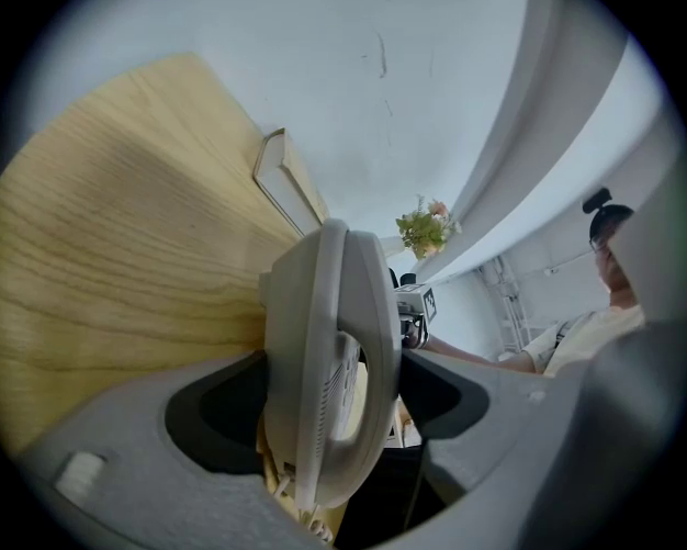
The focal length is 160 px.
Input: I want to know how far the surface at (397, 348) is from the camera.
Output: Around 2.7 inches
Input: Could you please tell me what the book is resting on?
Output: The wooden surface
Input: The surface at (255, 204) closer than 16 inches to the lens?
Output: Yes
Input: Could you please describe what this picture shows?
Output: A gripper's jaws are around a pale corded-style telephone beside a wooden surface with a book on it, with flowers and a person in the background.
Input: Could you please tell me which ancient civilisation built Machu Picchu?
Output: Machu Picchu was built by the Inca civilisation.
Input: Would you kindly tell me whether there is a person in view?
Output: Yes, a person can be seen on the right side.
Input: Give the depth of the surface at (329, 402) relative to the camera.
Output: Around 2.6 inches
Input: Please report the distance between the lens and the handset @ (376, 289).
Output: Around 2.9 inches
